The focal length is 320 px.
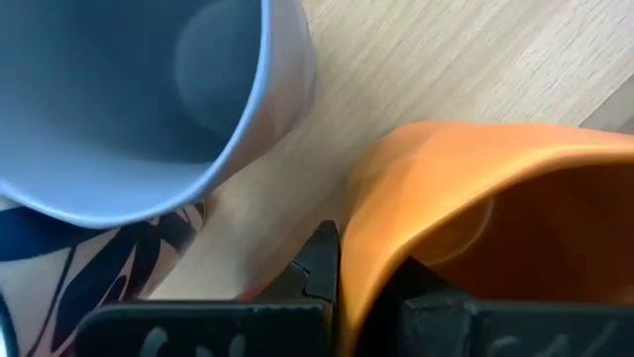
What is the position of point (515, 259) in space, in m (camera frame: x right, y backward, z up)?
(0.079, -0.128, -0.031)

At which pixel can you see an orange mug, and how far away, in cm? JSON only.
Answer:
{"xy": [495, 227], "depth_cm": 14.1}

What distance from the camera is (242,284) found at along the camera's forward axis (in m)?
0.180

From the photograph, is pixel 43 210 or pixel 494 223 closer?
pixel 43 210

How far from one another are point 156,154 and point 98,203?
0.124ft

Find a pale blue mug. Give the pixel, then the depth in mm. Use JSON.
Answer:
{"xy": [129, 99], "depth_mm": 117}

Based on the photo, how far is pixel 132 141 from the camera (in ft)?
0.351

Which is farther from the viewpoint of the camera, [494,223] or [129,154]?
[494,223]

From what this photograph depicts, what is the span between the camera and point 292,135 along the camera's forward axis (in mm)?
159

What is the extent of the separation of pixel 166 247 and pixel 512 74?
163mm

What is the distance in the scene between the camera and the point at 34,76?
87mm

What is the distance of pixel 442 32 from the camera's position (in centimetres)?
14.0

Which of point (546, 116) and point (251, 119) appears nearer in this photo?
point (251, 119)

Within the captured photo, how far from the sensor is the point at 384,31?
0.470ft

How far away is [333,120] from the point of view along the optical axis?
0.508 feet

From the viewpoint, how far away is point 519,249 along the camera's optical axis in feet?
0.421

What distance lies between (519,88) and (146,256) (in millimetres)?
166

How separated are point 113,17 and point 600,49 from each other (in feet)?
0.620

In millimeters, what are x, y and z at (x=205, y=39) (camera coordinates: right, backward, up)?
(-52, -145, 64)
